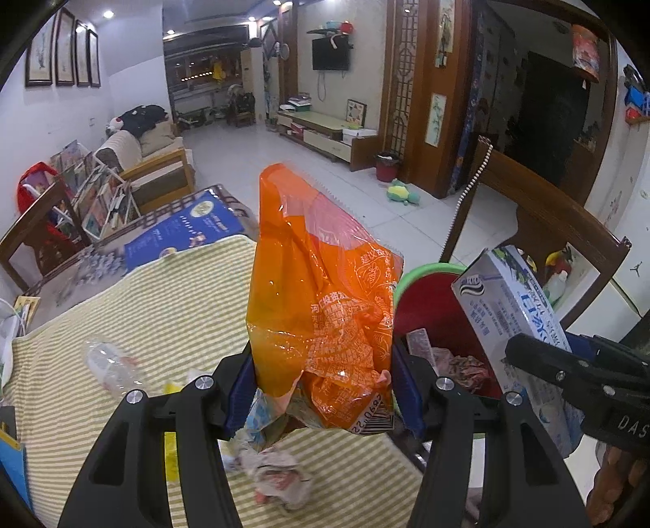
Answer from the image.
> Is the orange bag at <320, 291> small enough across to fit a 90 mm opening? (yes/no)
yes
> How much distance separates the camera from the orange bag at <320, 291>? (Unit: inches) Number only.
3.5
